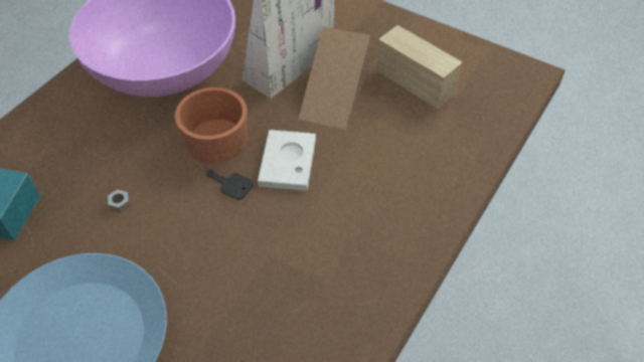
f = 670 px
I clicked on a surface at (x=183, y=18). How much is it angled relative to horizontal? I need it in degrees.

45 deg

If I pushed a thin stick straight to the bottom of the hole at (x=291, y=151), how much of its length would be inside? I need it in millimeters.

6 mm

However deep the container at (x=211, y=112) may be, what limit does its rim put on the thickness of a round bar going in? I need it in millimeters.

66 mm

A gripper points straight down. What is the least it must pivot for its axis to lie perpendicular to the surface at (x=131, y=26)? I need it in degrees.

44 deg

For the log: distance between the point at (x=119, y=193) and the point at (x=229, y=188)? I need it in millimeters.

111 mm

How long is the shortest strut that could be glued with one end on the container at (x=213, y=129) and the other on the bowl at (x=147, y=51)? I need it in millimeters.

15 mm

